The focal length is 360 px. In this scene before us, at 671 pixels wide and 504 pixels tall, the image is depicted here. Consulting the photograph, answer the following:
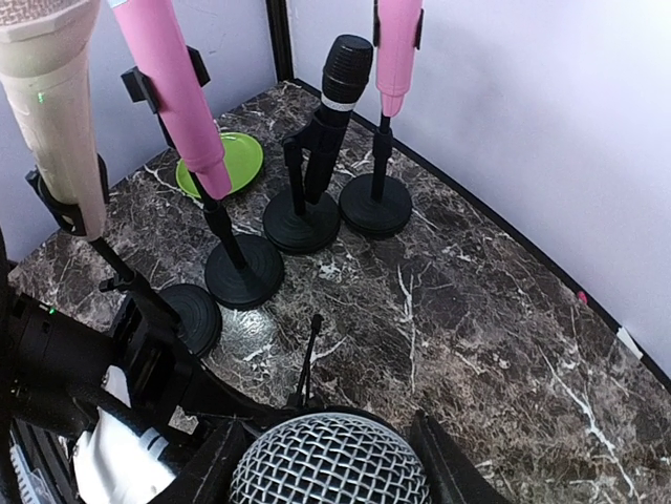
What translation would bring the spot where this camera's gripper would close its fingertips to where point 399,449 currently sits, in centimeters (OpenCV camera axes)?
(1.6, -0.8, -2.2)

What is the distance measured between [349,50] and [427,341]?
33.9 centimetres

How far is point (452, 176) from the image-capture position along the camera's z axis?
0.58 meters

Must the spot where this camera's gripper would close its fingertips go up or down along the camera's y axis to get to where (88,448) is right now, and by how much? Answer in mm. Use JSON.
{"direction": "down", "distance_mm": 26}

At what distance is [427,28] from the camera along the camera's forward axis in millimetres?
415

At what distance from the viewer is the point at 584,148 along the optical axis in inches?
13.58

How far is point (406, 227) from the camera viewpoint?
20.14 inches

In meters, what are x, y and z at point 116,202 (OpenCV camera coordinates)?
(-0.368, -0.089, 0.557)

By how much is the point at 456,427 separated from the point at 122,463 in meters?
0.38

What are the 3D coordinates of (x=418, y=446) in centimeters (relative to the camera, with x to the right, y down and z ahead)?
(2.2, 4.6, 7.5)

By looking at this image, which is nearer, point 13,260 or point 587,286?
point 587,286

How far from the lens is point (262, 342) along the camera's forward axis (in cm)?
43.3

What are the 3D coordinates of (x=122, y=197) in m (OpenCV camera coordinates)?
(-0.360, -0.097, 0.561)

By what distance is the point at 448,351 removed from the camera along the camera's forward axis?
0.42 metres

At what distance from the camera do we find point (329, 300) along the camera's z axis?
45.9cm

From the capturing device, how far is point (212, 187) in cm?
26.4

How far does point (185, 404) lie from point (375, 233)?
1.279ft

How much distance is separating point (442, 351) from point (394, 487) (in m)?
0.39

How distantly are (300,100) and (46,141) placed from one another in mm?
619

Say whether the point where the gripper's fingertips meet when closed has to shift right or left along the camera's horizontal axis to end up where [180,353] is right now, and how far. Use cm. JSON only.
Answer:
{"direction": "left", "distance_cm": 6.4}

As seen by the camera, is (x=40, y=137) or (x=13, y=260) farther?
(x=13, y=260)

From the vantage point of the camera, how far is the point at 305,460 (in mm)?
66

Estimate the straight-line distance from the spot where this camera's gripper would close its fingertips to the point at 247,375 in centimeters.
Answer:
34.7

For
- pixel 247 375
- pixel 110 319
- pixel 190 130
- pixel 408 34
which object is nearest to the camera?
pixel 190 130

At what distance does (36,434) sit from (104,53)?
1.952 feet

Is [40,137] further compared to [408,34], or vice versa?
[408,34]

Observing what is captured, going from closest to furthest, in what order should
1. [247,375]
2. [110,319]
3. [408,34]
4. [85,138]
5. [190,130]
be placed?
[85,138]
[190,130]
[408,34]
[247,375]
[110,319]
